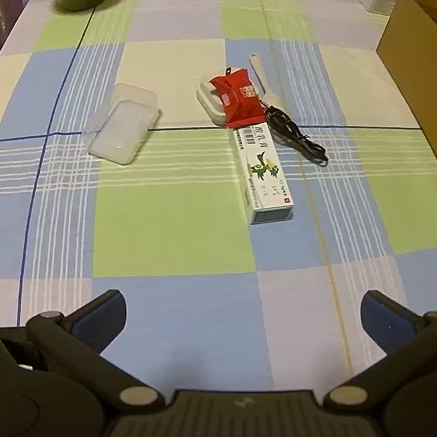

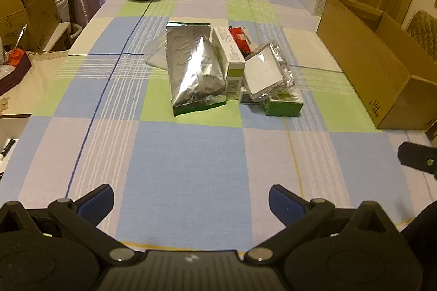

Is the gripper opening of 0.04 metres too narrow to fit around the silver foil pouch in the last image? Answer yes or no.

yes

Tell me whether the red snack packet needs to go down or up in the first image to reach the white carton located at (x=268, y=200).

down

